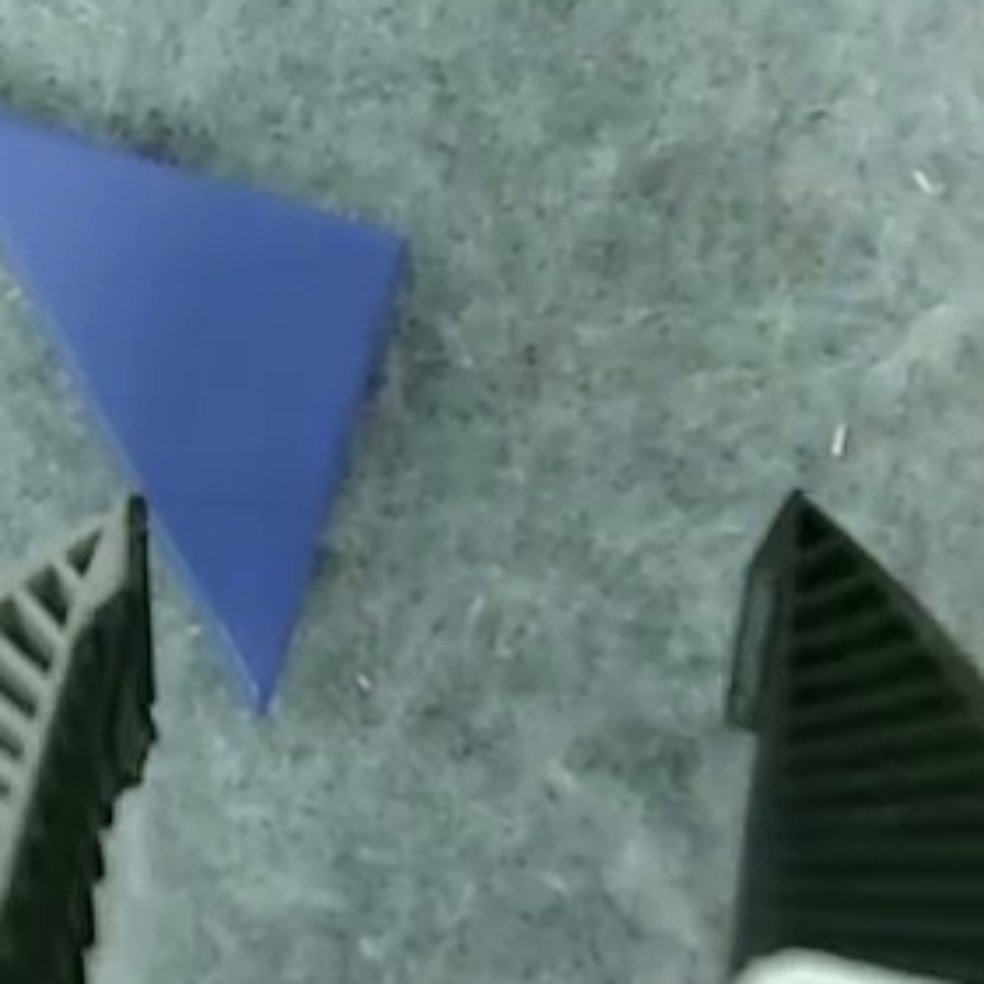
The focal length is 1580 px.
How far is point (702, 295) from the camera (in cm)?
16.5
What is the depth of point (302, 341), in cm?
15.0
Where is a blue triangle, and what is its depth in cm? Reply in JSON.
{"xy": [197, 341], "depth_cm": 14.9}
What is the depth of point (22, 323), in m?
0.157
